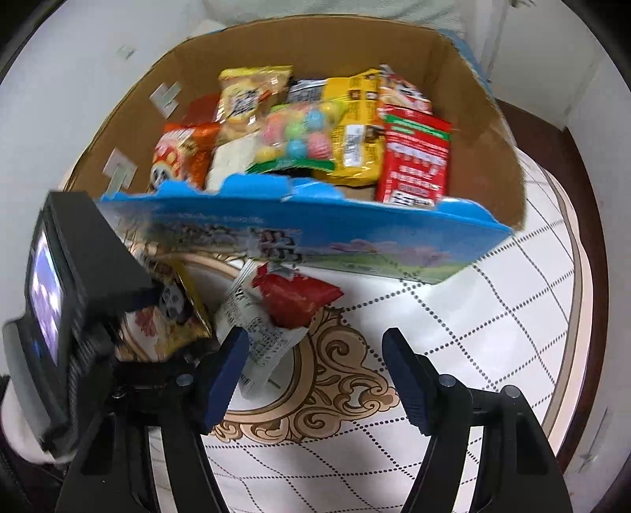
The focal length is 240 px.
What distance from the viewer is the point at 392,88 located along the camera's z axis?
0.596 feet

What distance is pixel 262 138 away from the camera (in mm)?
178

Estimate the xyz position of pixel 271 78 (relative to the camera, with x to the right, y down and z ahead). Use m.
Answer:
(-0.049, -0.211, 0.210)

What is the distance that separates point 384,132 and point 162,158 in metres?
0.203

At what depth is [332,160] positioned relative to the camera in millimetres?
164

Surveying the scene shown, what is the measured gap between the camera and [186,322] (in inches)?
6.59

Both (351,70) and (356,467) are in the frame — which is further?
(351,70)

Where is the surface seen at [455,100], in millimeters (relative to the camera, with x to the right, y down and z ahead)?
(126, -150, 154)

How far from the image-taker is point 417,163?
17.5 centimetres

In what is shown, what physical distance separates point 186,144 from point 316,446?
11.84 inches

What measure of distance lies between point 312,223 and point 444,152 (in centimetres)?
15.0

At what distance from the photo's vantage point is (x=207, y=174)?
0.200 meters

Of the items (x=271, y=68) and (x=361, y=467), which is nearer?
(x=361, y=467)

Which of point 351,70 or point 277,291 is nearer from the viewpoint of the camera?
point 277,291

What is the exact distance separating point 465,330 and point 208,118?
0.357m

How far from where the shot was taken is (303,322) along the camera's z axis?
0.595ft

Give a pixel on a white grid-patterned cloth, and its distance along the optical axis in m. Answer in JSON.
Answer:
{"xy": [493, 316], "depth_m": 0.184}

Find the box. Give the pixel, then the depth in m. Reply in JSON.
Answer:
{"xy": [493, 166], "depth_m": 0.116}

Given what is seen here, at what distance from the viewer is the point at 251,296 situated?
7.02 inches
